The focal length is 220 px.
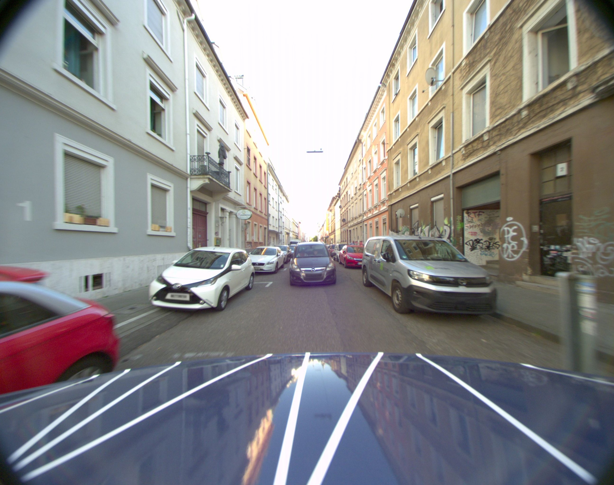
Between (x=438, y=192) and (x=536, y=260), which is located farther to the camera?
(x=438, y=192)

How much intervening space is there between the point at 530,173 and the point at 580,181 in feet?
4.28

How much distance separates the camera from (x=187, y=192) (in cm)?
972

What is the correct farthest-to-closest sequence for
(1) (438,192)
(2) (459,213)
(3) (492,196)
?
(1) (438,192)
(2) (459,213)
(3) (492,196)

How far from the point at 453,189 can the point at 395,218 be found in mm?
6884

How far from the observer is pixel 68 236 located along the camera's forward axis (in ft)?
16.5

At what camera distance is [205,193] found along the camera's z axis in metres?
11.5

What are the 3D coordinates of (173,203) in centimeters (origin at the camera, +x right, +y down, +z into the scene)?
(-554, -169, 884)

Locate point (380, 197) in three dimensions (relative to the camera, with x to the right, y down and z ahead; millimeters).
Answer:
(6624, -4296, 19704)

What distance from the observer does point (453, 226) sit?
9.30 metres

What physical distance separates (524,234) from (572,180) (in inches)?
63.8

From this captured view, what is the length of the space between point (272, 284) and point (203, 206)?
21.7ft

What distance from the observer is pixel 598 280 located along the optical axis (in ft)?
15.2

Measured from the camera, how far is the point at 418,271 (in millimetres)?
4517

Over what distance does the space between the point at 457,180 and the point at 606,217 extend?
16.7ft

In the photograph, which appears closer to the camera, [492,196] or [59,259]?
[59,259]

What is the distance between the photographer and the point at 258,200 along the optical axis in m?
22.2

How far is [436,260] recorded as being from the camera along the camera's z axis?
6.06 meters

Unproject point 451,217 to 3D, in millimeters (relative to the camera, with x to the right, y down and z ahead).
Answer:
(6399, -1210, 9632)

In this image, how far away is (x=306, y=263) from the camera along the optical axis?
26.3 feet

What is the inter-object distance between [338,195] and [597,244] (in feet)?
166

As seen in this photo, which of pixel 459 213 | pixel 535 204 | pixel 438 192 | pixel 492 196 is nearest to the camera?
pixel 535 204

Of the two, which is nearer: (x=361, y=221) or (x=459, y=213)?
(x=459, y=213)
